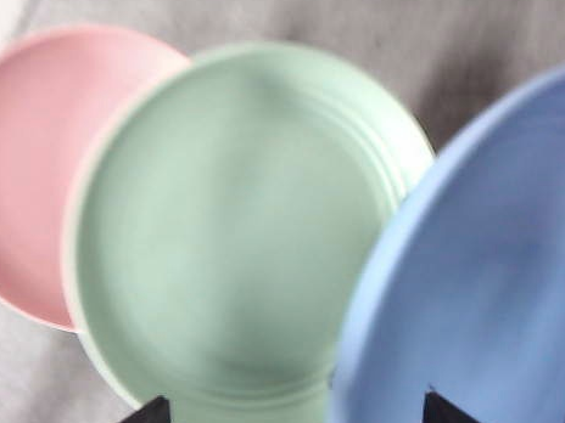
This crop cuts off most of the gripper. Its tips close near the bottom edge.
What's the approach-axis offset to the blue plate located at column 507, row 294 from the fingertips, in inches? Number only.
2.6
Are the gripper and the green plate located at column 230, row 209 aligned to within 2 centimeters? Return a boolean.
false
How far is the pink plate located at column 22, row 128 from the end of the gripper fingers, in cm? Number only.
32.0
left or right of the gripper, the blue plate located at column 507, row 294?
right
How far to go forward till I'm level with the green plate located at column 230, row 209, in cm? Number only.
16.9
